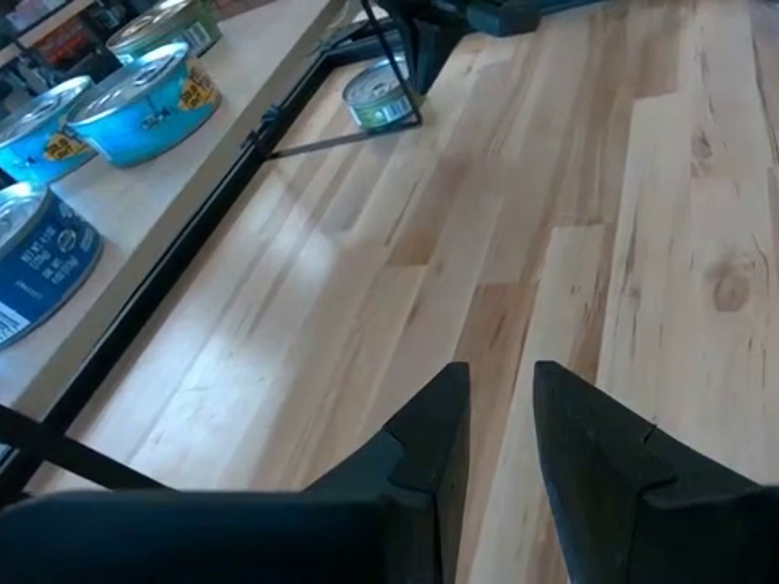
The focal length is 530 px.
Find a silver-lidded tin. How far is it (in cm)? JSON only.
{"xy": [375, 98], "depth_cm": 53.0}
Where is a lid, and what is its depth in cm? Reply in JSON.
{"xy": [46, 106], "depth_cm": 36.0}
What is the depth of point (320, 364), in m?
0.362
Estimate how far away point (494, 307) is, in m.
0.337
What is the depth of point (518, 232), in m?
0.373
